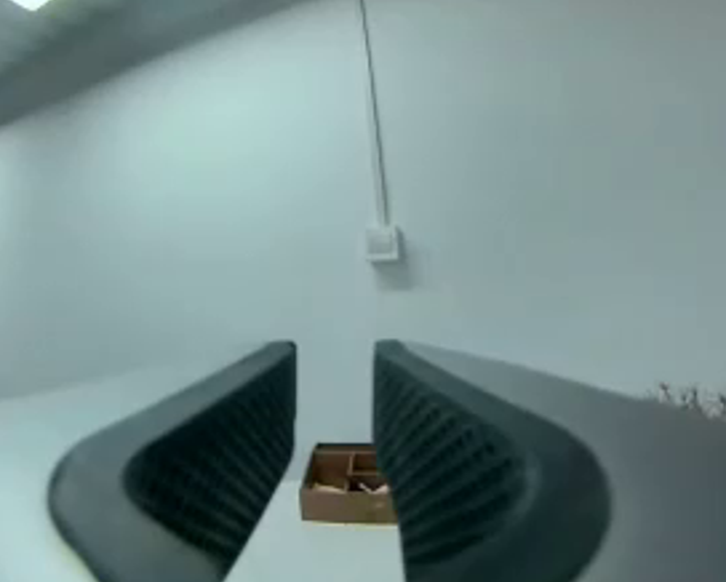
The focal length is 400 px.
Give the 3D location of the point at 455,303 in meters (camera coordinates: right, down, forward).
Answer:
(0.227, 0.034, 1.029)

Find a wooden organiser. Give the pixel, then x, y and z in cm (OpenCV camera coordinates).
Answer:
(348, 479), at (-2.7, 41.6, 91.9)

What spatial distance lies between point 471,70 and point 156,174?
3.803ft

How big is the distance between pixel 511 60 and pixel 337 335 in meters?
0.880

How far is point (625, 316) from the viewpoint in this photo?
902 mm

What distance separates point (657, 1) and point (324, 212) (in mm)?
1117

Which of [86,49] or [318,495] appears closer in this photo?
[318,495]

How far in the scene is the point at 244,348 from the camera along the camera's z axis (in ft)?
4.036

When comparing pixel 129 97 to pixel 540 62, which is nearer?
pixel 540 62

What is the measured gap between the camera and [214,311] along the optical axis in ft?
4.142

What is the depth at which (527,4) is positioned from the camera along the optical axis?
88.9 cm

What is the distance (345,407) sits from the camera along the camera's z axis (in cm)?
113.7

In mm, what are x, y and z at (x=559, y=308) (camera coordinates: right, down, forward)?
(460, 60, 950)

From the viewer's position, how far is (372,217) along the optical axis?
1.081 m

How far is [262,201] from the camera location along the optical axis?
1189mm

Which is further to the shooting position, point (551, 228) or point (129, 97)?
point (129, 97)

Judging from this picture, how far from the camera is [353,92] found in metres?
1.074

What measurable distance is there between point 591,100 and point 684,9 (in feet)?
1.319
